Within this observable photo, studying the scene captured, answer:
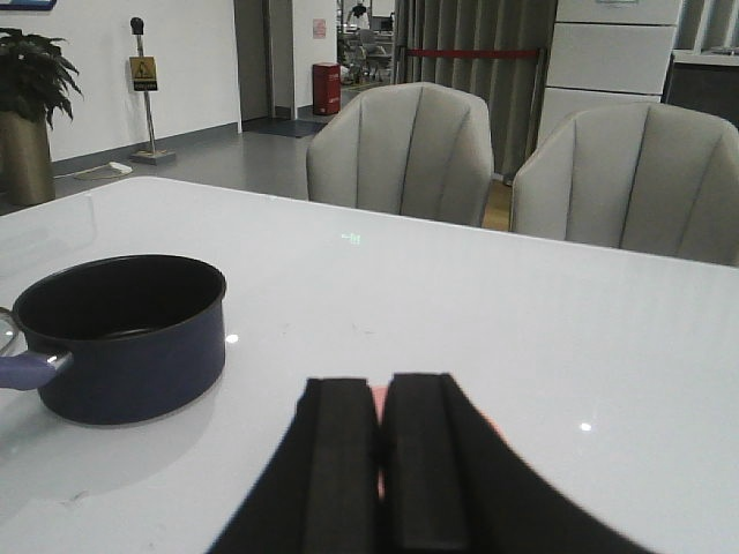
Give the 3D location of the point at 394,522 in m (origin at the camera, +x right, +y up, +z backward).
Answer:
(0.004, -0.037, -0.081)

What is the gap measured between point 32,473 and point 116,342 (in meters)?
0.111

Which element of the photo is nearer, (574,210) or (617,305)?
(617,305)

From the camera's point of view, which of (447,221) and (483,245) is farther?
(447,221)

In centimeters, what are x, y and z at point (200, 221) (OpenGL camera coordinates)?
(-27.2, 7.0, -93.3)

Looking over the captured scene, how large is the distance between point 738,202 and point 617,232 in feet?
0.805

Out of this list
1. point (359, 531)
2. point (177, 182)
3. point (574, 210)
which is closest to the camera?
point (359, 531)

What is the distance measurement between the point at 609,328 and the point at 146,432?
49.1 centimetres

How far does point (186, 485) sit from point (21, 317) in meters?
0.185

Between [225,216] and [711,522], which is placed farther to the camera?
[225,216]

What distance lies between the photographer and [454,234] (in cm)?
90.7

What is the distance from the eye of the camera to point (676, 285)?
29.59 inches

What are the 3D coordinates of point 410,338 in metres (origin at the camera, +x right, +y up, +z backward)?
(0.048, -0.081, -0.613)

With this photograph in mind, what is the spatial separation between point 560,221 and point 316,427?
126.6 cm

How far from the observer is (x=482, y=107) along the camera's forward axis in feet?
4.555

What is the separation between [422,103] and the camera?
4.760 ft

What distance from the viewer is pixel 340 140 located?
4.744ft

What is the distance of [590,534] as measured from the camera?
69 millimetres

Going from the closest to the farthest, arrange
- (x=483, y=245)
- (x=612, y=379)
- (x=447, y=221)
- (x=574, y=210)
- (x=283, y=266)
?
(x=612, y=379)
(x=283, y=266)
(x=483, y=245)
(x=574, y=210)
(x=447, y=221)

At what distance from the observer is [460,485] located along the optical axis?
0.282ft

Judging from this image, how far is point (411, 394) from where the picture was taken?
0.357 ft

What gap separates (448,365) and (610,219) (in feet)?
2.842

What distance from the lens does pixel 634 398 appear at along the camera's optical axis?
52.6 cm
